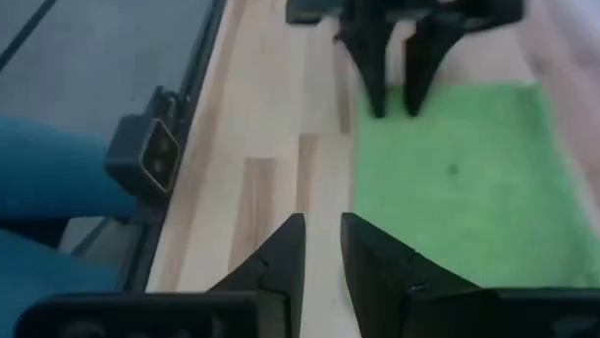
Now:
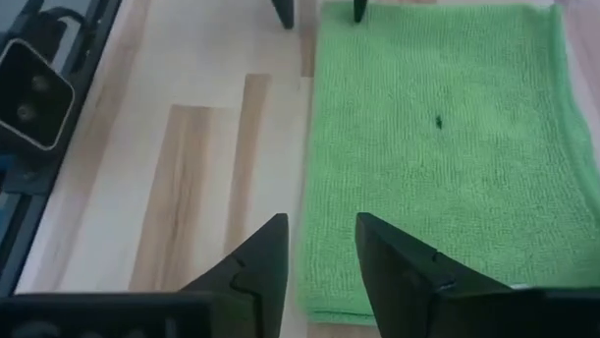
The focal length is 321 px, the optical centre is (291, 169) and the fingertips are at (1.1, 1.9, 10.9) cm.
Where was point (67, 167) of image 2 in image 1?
[174, 205]
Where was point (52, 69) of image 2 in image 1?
[170, 136]
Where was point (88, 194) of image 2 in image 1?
[190, 225]
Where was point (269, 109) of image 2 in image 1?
[319, 160]
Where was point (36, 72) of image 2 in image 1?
[163, 138]
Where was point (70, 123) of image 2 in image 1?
[176, 173]
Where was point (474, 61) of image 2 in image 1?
[481, 127]
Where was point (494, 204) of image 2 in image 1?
[496, 232]
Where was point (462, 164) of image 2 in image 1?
[471, 202]
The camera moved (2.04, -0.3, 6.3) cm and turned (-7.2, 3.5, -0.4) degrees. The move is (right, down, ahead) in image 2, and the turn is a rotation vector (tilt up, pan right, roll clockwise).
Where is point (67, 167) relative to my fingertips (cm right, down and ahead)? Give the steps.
Match in image 1: (174, 205)
Lens distortion: small
With the camera's turn undone = (174, 205) rotated by (7.2, -3.5, 0.4) degrees = (152, 164)
Parallax in x = 152 - 67 = 85 px
Pixels from centre = 152 - 291 = -139 px
Depth = (focal length · move right - pixels from centre · move ahead) / parallax = (321 · 2.04 - (-139) · 6.3) / 85 = (654.84 - (-875.7)) / 85 = 1530.54 / 85 = 18.0 cm
Right of the camera = (x - centre x) · depth / focal length = (67 - 291) · 18.0 / 321 = -12.6 cm
Down from the camera = (y - centre y) · depth / focal length = (167 - 169) · 18.0 / 321 = -0.1 cm
Offset = (right, down, depth) - fingertips = (-12.6, -0.1, 18.0) - (1.1, 1.9, 10.9) = (-13.7, -2.0, 7.1) cm
Would the fingertips close on that exact spot? no
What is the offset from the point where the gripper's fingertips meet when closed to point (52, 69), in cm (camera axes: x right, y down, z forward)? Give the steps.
Match in image 1: (170, 136)
Lens distortion: small
With the camera's turn undone = (170, 136) rotated by (7.2, -3.5, 0.4) degrees = (144, 92)
Parallax in x = 144 - 52 = 92 px
Pixels from centre = 144 - 291 = -147 px
Depth = (focal length · move right - pixels from centre · move ahead) / parallax = (321 · 2.04 - (-147) · 6.3) / 92 = (654.84 - (-926.1)) / 92 = 1580.94 / 92 = 17.2 cm
Right of the camera ≈ -13.0 cm
Down from the camera ≈ -5.4 cm
Offset = (right, down, depth) - fingertips = (-13.0, -5.4, 17.2) - (1.1, 1.9, 10.9) = (-14.1, -7.3, 6.3) cm
Would the fingertips close on that exact spot? no
